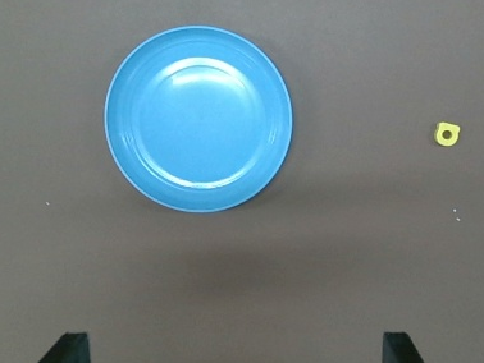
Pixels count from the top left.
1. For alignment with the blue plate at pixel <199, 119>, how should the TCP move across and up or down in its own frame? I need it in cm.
6.6 cm left, 6.9 cm up.
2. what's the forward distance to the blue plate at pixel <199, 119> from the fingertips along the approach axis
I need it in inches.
Roughly 15.0 in.
